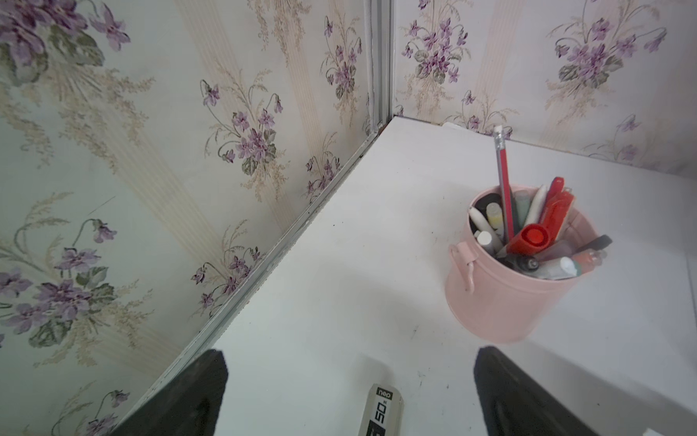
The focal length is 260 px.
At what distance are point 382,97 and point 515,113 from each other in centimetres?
24.5

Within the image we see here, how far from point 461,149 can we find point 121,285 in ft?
1.62

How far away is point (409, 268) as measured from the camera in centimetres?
32.3

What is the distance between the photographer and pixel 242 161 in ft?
1.10

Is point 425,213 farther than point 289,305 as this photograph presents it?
Yes

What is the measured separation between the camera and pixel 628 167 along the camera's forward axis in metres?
0.39

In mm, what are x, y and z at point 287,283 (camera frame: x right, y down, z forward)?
(-76, 76, 330)

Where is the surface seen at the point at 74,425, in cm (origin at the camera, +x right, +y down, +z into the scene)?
(-26.9, 19.0, 26.4)

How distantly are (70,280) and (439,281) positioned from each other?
353 mm

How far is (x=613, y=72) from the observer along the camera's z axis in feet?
1.18

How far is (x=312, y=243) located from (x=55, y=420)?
0.942 ft

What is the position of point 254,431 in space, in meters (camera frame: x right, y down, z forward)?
(-0.084, 0.179, 0.240)

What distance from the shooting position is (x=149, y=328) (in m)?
0.30

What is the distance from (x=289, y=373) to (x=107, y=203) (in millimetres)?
221

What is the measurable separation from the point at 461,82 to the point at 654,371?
429 mm

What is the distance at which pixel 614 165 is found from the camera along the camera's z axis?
1.298 feet

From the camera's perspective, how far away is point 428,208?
1.253 ft

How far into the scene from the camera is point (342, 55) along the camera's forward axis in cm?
43.0

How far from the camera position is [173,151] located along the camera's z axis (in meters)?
0.26

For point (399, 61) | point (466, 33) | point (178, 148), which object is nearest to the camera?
point (178, 148)

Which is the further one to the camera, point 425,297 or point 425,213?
point 425,213

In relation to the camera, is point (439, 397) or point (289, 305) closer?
point (439, 397)

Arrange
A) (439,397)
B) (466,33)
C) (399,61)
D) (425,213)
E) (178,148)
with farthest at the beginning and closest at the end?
(399,61), (466,33), (425,213), (178,148), (439,397)
